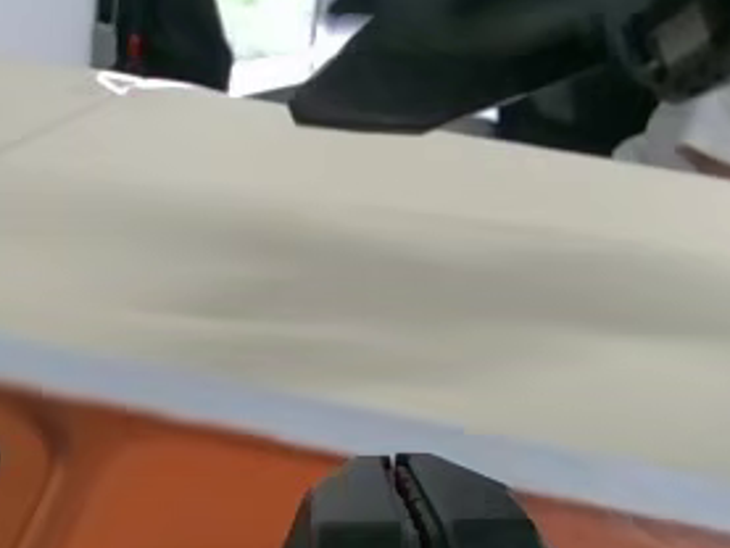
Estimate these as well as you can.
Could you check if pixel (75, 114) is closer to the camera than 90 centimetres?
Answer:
Yes.
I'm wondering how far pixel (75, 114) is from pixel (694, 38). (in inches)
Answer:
13.7 inches
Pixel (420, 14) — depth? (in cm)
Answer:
I'd say 18.4 centimetres.
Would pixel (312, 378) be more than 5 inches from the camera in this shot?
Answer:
Yes.
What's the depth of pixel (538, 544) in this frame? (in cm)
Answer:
Roughly 7.3 centimetres from the viewpoint.
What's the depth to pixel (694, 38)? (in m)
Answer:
That's 0.197 metres.
